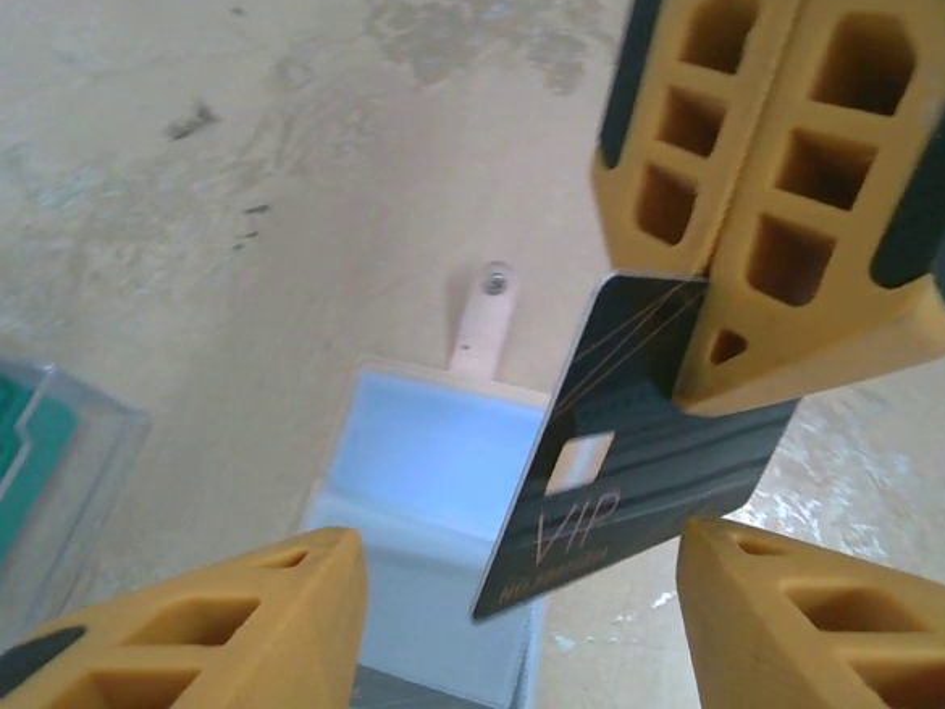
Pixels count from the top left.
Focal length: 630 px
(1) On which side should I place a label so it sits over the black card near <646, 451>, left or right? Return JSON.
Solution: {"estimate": "right"}
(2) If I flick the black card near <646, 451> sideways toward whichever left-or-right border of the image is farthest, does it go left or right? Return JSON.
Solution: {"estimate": "left"}
